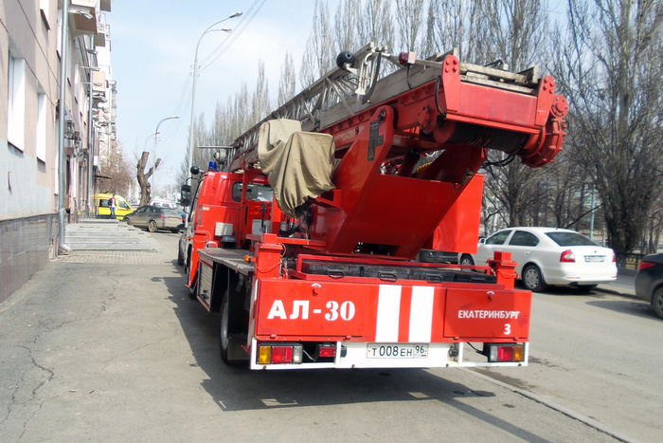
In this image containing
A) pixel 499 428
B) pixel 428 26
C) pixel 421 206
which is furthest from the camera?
pixel 428 26

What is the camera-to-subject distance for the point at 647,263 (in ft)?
33.7

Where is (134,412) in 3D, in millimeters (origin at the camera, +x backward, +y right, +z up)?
(-4441, -1606, -1556)

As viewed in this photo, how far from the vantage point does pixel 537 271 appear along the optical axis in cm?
1252

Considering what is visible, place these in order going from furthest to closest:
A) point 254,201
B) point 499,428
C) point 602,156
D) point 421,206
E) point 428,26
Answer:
point 428,26 → point 602,156 → point 254,201 → point 421,206 → point 499,428

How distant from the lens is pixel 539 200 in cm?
2206

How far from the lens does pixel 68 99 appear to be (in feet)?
68.1

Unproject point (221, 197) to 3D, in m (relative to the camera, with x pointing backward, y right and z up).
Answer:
(-9.98, -2.03, 0.43)

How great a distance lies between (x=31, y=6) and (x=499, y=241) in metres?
12.2

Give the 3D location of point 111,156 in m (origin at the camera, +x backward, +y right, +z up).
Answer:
(-50.81, -20.59, 6.11)

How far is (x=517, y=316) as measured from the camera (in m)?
5.09

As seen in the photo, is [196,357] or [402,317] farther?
[196,357]

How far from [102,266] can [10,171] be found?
166 inches

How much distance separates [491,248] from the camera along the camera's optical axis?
1431 cm

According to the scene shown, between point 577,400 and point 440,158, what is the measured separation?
9.04 ft

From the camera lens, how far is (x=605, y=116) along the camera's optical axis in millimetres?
17250

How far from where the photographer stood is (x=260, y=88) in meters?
40.2

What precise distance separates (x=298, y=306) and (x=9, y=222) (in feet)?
20.7

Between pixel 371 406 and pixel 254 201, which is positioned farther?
pixel 254 201

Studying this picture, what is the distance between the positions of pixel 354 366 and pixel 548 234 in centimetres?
944

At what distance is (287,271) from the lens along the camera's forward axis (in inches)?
187

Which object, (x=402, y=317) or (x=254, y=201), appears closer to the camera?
(x=402, y=317)

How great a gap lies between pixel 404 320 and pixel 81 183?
30012mm
